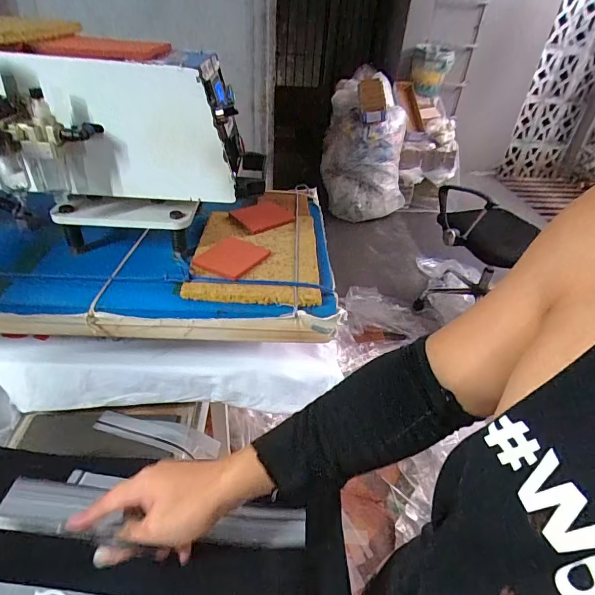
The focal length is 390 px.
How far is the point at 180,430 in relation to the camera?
1.969ft

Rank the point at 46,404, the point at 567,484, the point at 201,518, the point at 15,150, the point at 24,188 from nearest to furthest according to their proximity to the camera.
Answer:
1. the point at 567,484
2. the point at 201,518
3. the point at 15,150
4. the point at 24,188
5. the point at 46,404

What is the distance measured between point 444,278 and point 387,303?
531 millimetres

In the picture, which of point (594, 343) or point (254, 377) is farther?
point (254, 377)

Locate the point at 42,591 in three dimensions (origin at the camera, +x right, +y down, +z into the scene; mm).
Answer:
(-215, 248, 332)

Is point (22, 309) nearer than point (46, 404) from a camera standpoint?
Yes

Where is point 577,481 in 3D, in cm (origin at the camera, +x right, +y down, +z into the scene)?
(12.2, 8.1, 17.2)

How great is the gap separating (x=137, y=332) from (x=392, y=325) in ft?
6.001

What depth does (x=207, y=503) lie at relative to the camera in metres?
0.341

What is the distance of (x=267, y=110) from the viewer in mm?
1748

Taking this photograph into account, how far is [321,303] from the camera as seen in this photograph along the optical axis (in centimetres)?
52.3

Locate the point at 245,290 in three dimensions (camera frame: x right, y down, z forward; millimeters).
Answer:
(-69, -9, 521)

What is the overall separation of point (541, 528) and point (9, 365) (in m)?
0.649

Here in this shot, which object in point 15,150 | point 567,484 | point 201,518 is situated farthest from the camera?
point 15,150

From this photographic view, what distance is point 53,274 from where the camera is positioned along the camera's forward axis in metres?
0.524

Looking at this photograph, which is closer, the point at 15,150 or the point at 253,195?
the point at 15,150

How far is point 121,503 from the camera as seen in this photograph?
1.163 feet

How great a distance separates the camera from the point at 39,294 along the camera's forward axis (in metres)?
0.500

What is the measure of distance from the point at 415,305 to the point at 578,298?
2179 millimetres

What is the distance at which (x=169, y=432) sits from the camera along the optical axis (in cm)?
59.4

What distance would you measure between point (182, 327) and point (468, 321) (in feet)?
1.141

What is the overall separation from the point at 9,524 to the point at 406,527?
1.248 m

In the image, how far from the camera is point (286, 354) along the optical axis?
634 mm
